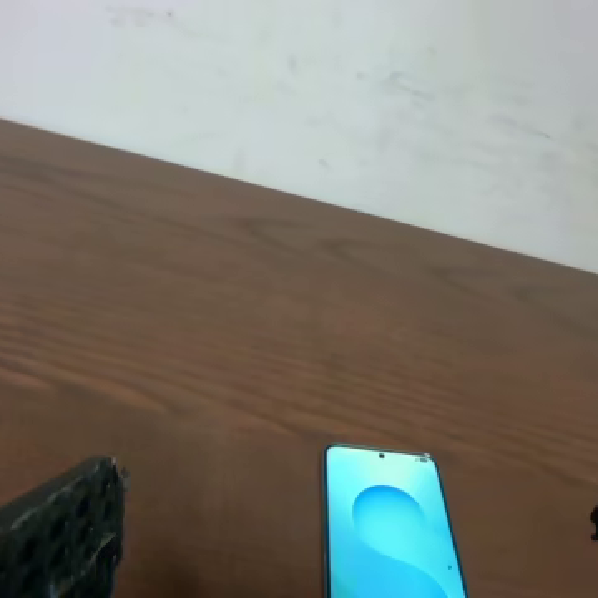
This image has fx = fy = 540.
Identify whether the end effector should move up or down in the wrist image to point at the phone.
down

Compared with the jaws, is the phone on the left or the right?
right

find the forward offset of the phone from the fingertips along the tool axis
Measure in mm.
106

